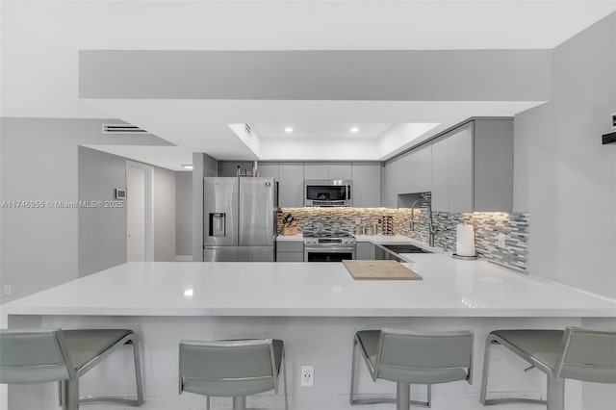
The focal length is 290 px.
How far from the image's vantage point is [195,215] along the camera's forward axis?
3.83m

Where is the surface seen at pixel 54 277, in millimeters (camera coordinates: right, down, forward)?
(-3034, 869, 3502)

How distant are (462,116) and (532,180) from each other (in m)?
0.66

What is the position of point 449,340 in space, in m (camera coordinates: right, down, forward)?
(0.59, 0.57, 1.23)

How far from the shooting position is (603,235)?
1.55 metres

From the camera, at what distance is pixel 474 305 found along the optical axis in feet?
4.88

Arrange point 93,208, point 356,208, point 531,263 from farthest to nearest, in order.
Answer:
point 356,208, point 93,208, point 531,263

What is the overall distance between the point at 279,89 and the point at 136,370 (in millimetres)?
1887

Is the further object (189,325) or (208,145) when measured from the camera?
(208,145)

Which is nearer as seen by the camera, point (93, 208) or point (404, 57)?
point (404, 57)

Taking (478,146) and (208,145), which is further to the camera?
(208,145)

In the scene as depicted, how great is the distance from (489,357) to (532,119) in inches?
63.3

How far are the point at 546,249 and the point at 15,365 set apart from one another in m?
2.93

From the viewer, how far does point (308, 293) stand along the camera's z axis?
5.48 feet

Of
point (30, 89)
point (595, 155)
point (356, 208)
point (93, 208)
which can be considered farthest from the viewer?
point (356, 208)

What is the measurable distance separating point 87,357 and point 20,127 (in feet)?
11.5

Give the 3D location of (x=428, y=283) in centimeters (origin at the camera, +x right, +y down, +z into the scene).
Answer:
(78, 51, 190)

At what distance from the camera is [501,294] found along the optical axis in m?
1.68

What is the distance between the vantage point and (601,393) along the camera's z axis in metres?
1.60

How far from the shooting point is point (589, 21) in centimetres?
157

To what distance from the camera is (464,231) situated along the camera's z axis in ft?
8.88

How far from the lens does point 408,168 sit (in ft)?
11.7

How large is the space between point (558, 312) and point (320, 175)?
3.45m
